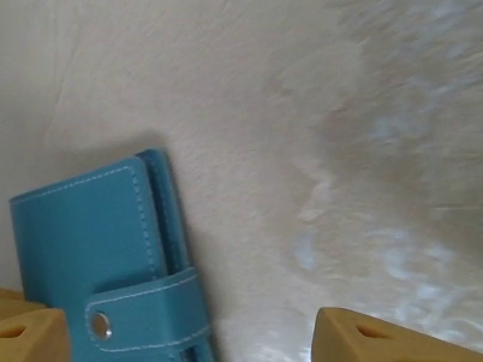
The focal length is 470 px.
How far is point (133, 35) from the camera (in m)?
0.169
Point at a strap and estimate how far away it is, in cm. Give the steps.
Position in the image: (151, 318)
Edges: (137, 285), (156, 353)
Size in pixels = √((156 − 137)² + (353 − 285)²) = 71 px
True size ≈ 2.1 cm
Depth = focal length × true size ÷ size in pixels = 470 × 2.1 ÷ 71 = 13.9 cm
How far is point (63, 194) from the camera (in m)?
0.176
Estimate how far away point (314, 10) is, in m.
0.129
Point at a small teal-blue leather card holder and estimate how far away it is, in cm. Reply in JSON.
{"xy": [99, 235], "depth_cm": 16.5}
